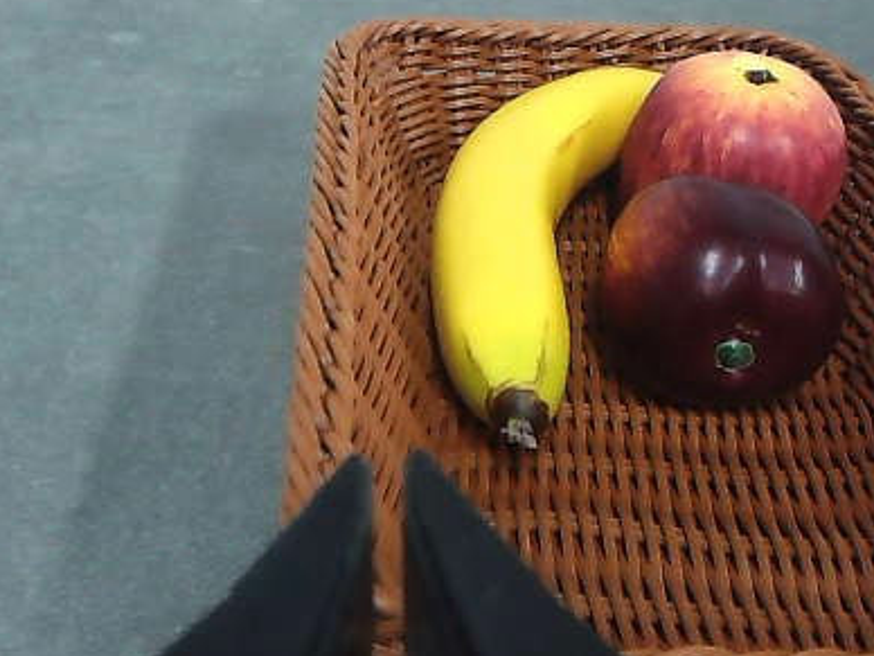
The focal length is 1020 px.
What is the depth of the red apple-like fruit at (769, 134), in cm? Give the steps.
Actual span: about 6.3 cm
Endpoints: (637, 120), (845, 143)
Apparent span = sqrt((845 - 637)^2 + (143 - 120)^2) = 209 px
Distance from the camera = focal length * actual span / apparent span = 1020 * 6.3 / 209 = 30.7 cm
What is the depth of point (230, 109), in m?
0.457
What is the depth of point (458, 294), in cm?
27.5
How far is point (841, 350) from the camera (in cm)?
31.4
